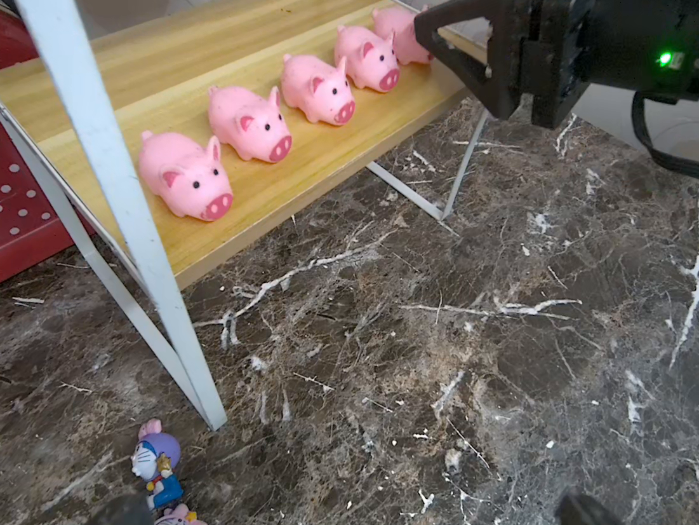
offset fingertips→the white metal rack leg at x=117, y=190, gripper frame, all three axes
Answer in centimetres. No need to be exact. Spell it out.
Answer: left: eight centimetres; up: five centimetres; forward: eight centimetres
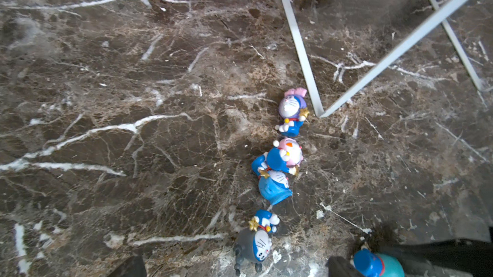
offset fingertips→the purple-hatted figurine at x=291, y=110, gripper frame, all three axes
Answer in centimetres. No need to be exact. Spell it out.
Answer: right: six centimetres; up: four centimetres; forward: fourteen centimetres
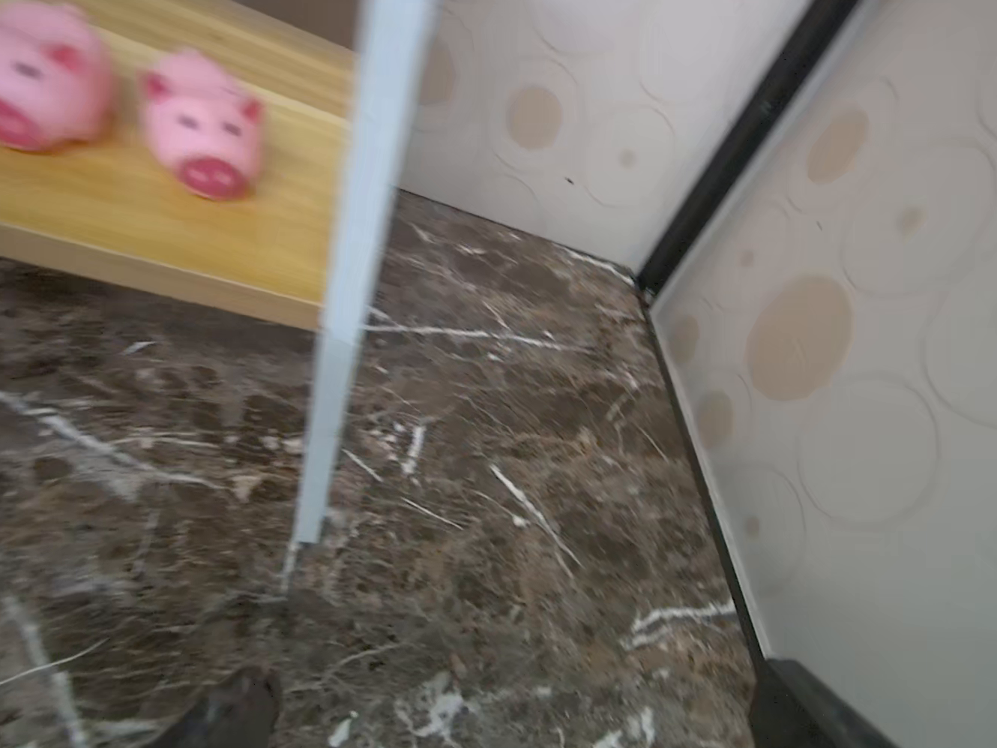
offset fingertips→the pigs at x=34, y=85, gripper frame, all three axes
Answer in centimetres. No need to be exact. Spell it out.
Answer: left: thirteen centimetres; up: ten centimetres; forward: nine centimetres
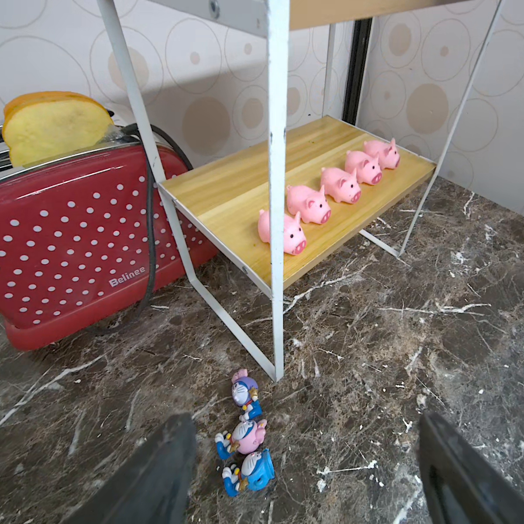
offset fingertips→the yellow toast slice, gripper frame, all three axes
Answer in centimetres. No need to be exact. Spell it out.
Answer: left: twenty-six centimetres; up: seven centimetres; forward: twenty-seven centimetres
